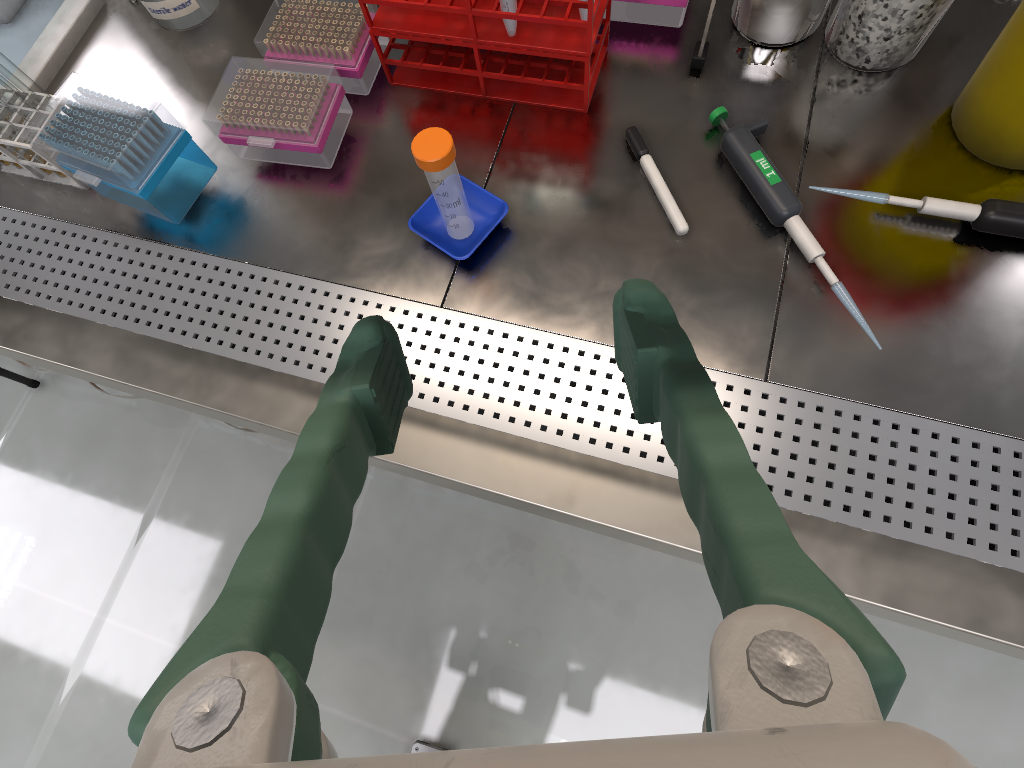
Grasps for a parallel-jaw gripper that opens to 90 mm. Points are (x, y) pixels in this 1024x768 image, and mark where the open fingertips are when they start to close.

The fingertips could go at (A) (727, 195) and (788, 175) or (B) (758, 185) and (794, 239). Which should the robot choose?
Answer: A

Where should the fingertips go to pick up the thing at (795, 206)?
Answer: [[742, 220], [810, 203]]

